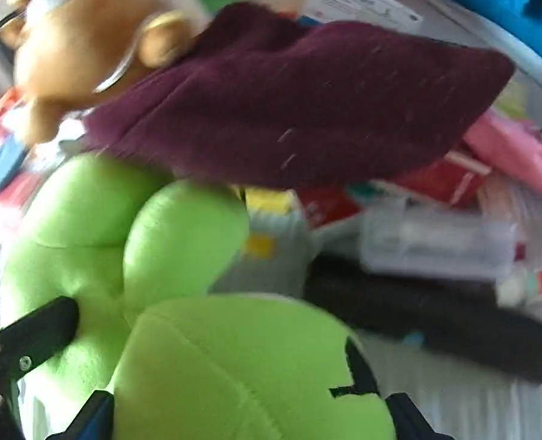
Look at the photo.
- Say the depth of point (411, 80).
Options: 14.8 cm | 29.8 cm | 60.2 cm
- 14.8 cm
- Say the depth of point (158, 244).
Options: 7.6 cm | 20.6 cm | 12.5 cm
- 12.5 cm
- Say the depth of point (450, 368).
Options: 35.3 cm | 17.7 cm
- 17.7 cm
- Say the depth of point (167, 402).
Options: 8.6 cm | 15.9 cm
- 8.6 cm
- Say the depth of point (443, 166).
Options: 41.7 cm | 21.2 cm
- 21.2 cm
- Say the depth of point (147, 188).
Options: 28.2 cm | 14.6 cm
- 14.6 cm
